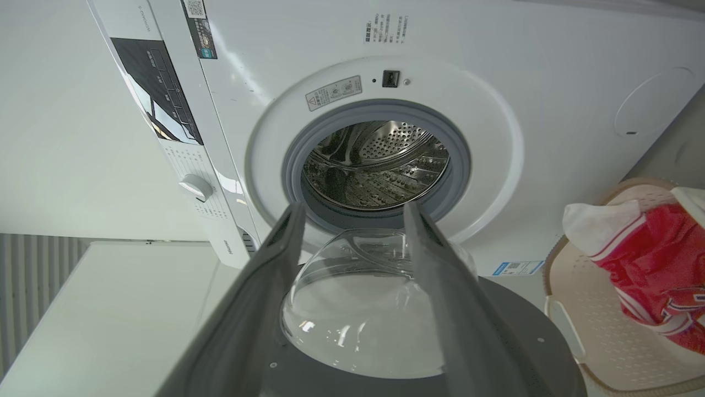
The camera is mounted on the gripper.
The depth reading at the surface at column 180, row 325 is 45.2 inches.
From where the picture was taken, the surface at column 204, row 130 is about 16.3 inches away.
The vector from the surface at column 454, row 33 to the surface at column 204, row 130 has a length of 14.5 inches.
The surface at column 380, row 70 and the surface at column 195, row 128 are 11.3 inches apart.
